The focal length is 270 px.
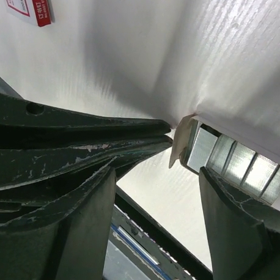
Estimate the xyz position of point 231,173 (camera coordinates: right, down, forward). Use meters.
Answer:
(0.056, 0.021, 0.158)

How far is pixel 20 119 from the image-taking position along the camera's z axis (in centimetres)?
14.3

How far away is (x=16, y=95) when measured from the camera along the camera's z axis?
33.1 centimetres

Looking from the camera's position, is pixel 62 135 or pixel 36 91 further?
pixel 36 91

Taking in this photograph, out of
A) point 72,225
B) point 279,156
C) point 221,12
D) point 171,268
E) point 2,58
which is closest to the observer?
point 72,225

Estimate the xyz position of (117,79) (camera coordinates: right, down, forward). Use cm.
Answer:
(-1.5, -4.2, 18.4)

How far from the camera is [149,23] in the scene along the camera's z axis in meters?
0.140

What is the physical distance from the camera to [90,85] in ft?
0.688

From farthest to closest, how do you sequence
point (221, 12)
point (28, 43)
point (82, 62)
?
1. point (28, 43)
2. point (82, 62)
3. point (221, 12)

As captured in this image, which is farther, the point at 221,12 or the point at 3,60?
the point at 3,60

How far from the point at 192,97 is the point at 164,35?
0.037m

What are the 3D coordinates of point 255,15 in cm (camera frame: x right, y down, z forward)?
(4.7, -5.0, 10.3)

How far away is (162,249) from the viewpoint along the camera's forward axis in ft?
0.992

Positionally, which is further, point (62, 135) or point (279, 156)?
point (62, 135)

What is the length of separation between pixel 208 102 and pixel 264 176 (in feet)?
0.171

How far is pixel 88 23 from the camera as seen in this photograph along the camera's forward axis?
0.172 meters

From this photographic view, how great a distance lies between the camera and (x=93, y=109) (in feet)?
0.747

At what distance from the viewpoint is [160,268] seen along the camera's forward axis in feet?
1.117

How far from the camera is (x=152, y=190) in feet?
0.796

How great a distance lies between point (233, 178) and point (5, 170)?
0.410 ft

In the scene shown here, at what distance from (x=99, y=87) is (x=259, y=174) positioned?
128 millimetres

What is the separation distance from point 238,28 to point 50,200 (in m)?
0.139

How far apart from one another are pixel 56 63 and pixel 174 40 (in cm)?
12.5
